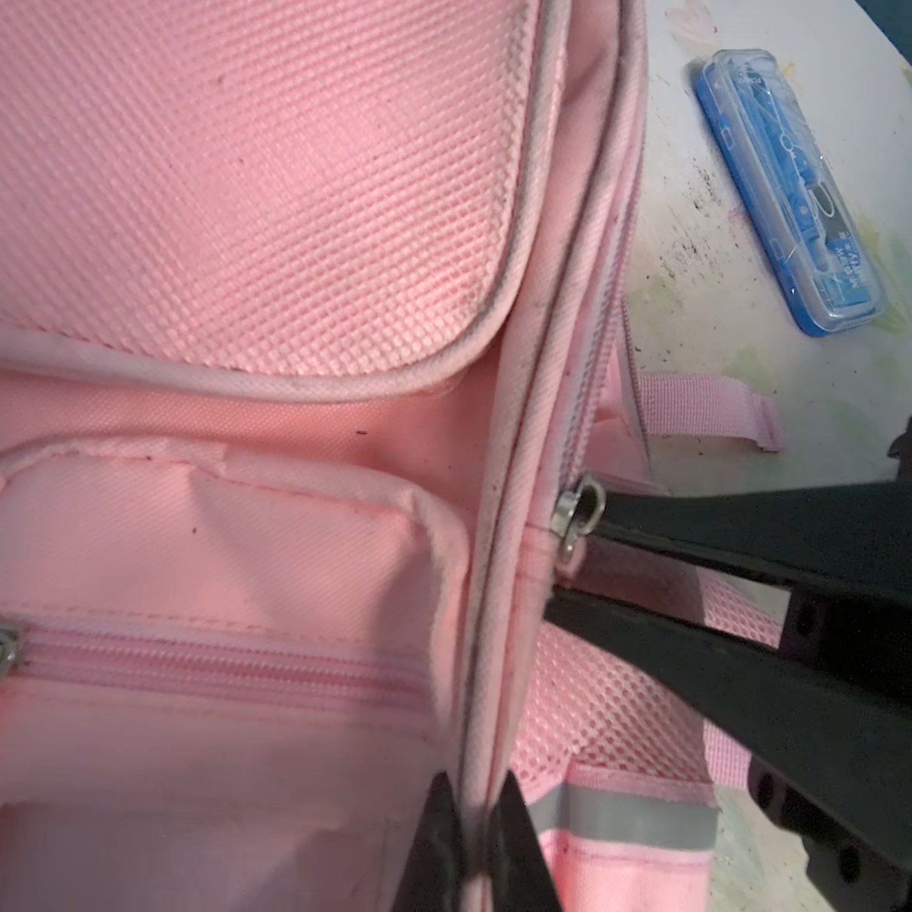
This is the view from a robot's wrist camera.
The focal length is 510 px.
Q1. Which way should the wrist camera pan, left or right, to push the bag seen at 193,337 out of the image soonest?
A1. right

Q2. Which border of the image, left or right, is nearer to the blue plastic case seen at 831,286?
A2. right

